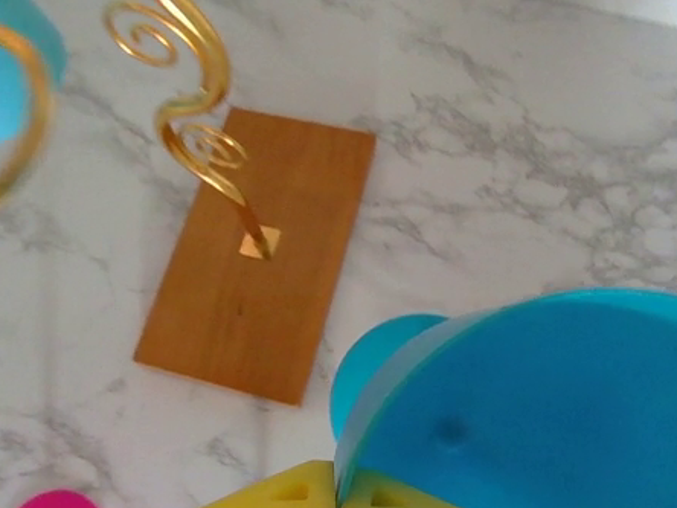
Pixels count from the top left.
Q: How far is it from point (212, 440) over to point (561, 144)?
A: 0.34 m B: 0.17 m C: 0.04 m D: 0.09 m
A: A
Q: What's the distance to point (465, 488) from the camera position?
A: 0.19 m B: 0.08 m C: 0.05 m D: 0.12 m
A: D
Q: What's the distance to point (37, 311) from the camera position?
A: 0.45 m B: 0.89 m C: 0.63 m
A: A
